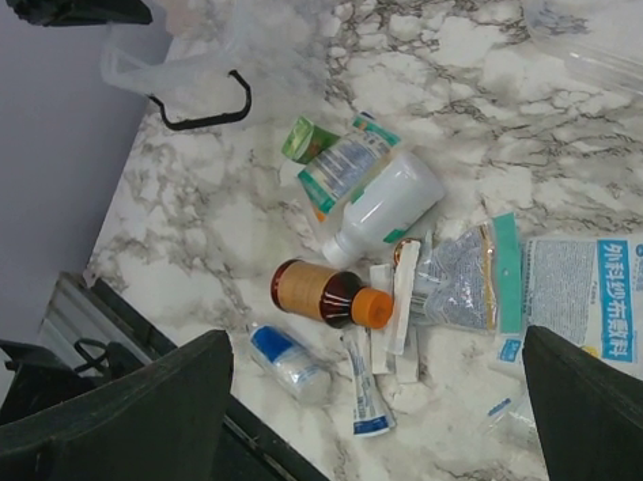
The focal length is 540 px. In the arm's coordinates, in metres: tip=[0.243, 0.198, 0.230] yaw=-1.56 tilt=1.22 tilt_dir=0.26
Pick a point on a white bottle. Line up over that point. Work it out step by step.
White bottle: at (401, 193)
Spot straight below the gripper: (591, 378)
Error right in the image ≈ -0.104 m
Error up in the image ≈ 0.130 m
Image right, in the arm's axes = (cos(yaw), sin(yaw)) = (cos(-1.56), sin(-1.56)) = (0.011, -1.000)
Image up, in the arm's axes = (-sin(yaw), cos(yaw)) = (1.000, 0.011)
Move = error right × image right + error up × image up = -0.104 × (0.011, -1.000) + 0.130 × (1.000, 0.011) = (0.129, 0.105) m
Target = tip + move = (0.243, 0.198) + (0.129, 0.105) = (0.372, 0.303) m
Distance to move = √(0.129² + 0.105²) = 0.166 m
Lined up before moving (within 0.02 m)? 0.166 ≥ 0.02, so no
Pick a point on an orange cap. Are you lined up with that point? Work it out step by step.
Orange cap: at (374, 305)
Spot straight below the gripper: (591, 378)
Error right in the image ≈ -0.137 m
Error up in the image ≈ 0.056 m
Image right, in the arm's axes = (cos(yaw), sin(yaw)) = (cos(-1.56), sin(-1.56)) = (0.011, -1.000)
Image up, in the arm's axes = (-sin(yaw), cos(yaw)) = (1.000, 0.011)
Move = error right × image right + error up × image up = -0.137 × (0.011, -1.000) + 0.056 × (1.000, 0.011) = (0.054, 0.138) m
Target = tip + move = (0.243, 0.198) + (0.054, 0.138) = (0.297, 0.336) m
Distance to move = √(0.054² + 0.138²) = 0.148 m
Lined up (within 0.02 m)? 0.148 ≥ 0.02, so no
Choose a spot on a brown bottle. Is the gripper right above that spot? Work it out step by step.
Brown bottle: at (320, 292)
Spot straight below the gripper: (591, 378)
Error right in the image ≈ -0.177 m
Error up in the image ≈ 0.069 m
Image right, in the arm's axes = (cos(yaw), sin(yaw)) = (cos(-1.56), sin(-1.56)) = (0.011, -1.000)
Image up, in the arm's axes = (-sin(yaw), cos(yaw)) = (1.000, 0.011)
Move = error right × image right + error up × image up = -0.177 × (0.011, -1.000) + 0.069 × (1.000, 0.011) = (0.067, 0.178) m
Target = tip + move = (0.243, 0.198) + (0.067, 0.178) = (0.310, 0.376) m
Distance to move = √(0.067² + 0.178²) = 0.190 m
Lined up (within 0.02 m)? 0.190 ≥ 0.02, so no
